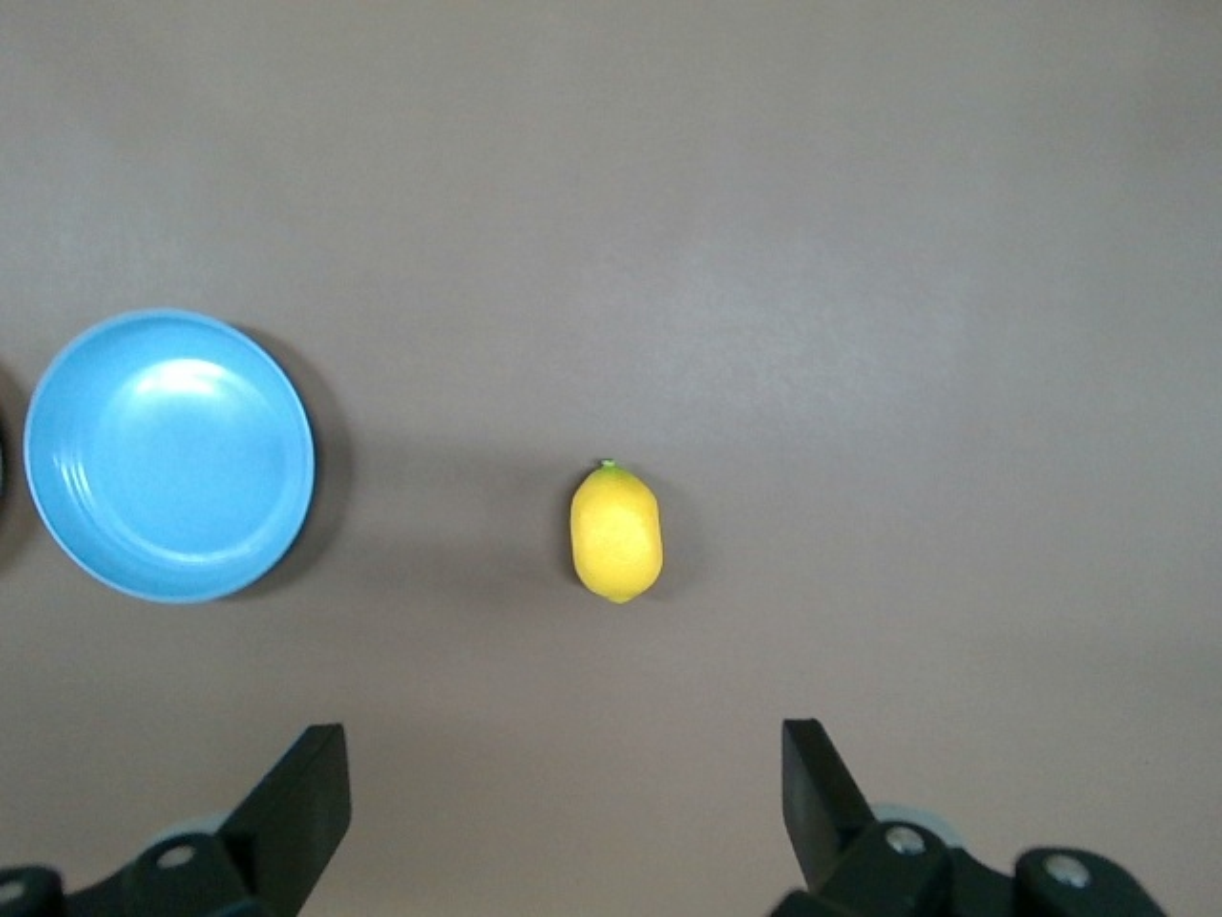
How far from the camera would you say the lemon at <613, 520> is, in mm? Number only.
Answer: 457
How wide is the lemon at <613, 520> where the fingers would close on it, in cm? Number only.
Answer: 5.6
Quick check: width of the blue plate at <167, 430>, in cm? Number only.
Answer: 19.4
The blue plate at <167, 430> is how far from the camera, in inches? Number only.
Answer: 20.1
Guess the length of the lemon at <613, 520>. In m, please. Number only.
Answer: 0.088
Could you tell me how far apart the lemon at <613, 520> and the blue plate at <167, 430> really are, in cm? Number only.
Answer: 32.1
